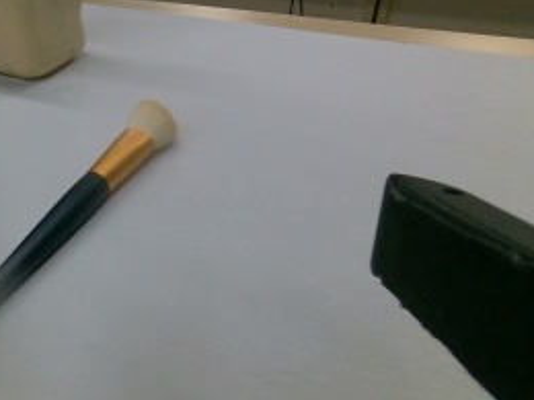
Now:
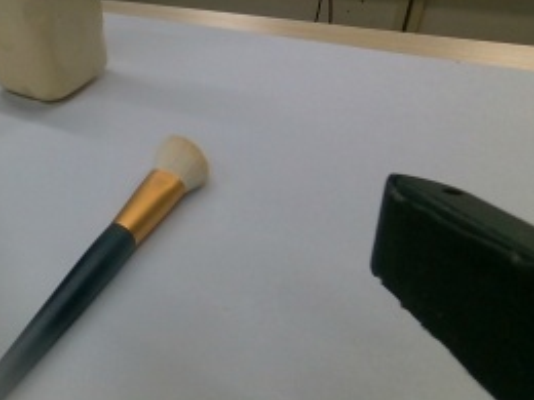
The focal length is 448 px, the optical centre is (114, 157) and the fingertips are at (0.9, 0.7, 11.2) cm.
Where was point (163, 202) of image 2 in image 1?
[135, 155]
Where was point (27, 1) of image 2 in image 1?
out of view
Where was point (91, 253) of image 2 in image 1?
[68, 197]
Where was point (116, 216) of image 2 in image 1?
[93, 165]
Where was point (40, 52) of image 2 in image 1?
[21, 29]
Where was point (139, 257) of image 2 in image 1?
[113, 202]
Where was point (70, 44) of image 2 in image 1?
[50, 23]
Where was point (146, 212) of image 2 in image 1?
[120, 163]
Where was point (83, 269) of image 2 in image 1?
[59, 211]
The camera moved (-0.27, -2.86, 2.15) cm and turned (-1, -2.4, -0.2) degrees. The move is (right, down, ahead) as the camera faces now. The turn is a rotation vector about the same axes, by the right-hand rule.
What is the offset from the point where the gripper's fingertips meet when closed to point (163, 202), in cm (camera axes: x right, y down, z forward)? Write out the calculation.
Match in image 1: (135, 155)
Lens distortion: small
Corrected for the turn = (135, 155) rotated by (1, 2.4, 0.2) degrees = (154, 147)
Disparity in y = 147 - 202 = -55 px
Pixels from centre = 147 - 157 = -10 px
Depth = (focal length · move down - pixels from centre · move ahead) / disparity = (448 · (-2.86) - (-10) · 2.15) / (-55) = (-1281.28 - (-21.5)) / (-55) = -1259.78 / (-55) = 22.9 cm
Right of the camera = (x - centre x) · depth / focal length = (163 - 114) · 22.9 / 448 = 2.5 cm
Down from the camera = (y - centre y) · depth / focal length = (202 - 157) · 22.9 / 448 = 2.3 cm
Offset = (right, down, depth) - fingertips = (2.5, 2.3, 22.9) - (0.9, 0.7, 11.2) = (1.6, 1.6, 11.7) cm
If I closed now, would that point be between the fingertips? no
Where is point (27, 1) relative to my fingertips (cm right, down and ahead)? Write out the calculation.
Match in image 1: out of view, so can't triangulate
Depth ≈ 30.7 cm
Right of the camera = (x - centre x) · depth / focal length = (27 - 114) · 30.7 / 448 = -6.0 cm
Down from the camera = (y - centre y) · depth / focal length = (1 - 157) · 30.7 / 448 = -10.7 cm
Offset = (right, down, depth) - fingertips = (-6.0, -10.7, 30.7) - (0.9, 0.7, 11.2) = (-6.9, -11.4, 19.5) cm
If I closed now, would that point be between the fingertips? no
